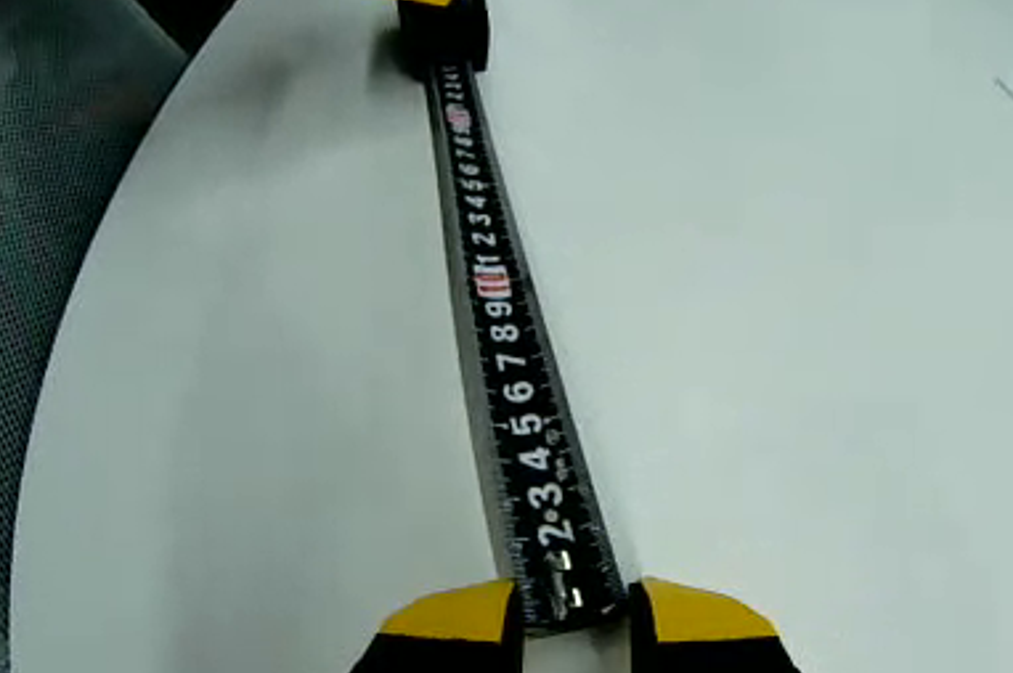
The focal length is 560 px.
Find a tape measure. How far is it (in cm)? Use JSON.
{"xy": [547, 517], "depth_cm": 12.2}
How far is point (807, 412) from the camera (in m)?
0.156
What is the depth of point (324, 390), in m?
0.160
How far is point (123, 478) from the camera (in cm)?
13.8
